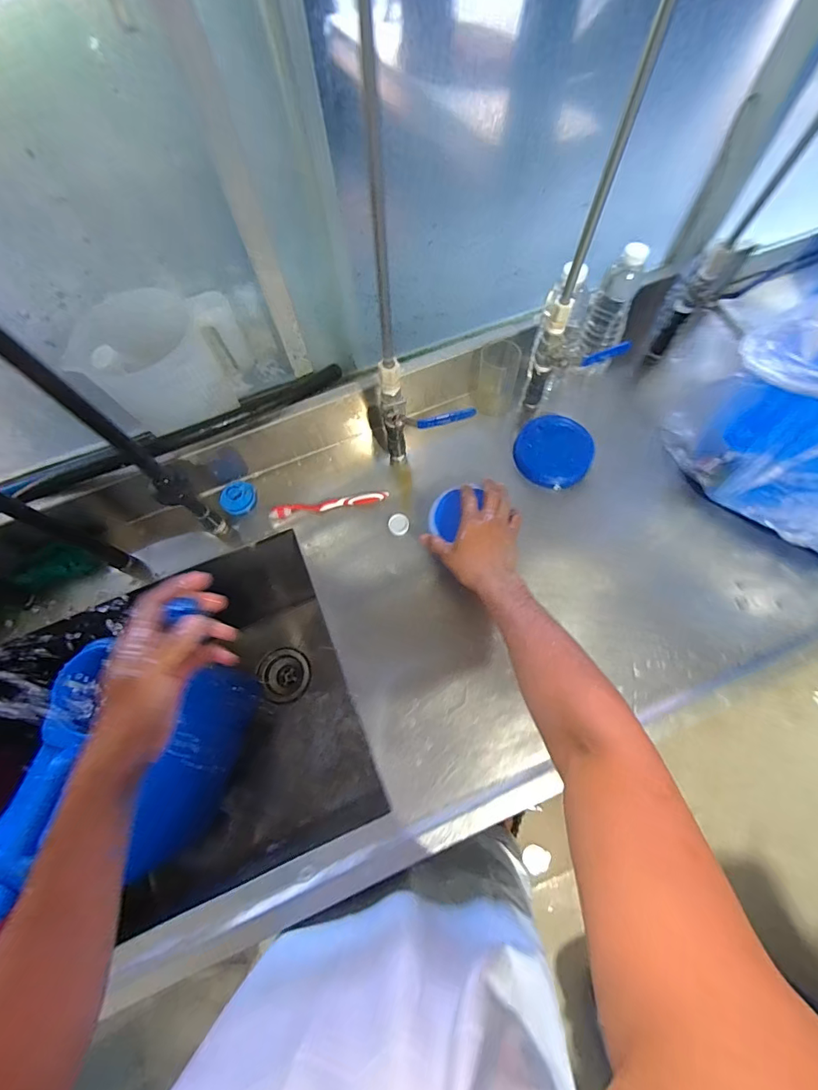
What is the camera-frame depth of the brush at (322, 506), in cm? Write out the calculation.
Opposite edges: (269, 515), (388, 494)
Actual size across the view ≈ 19.3 cm
Apparent size = √((388 − 269)² + (515 − 494)²) = 121 px
Focal length ≈ 440 px
Distance from the camera = focal length × actual size / apparent size = 440 × 19.3 / 121 = 70.2 cm
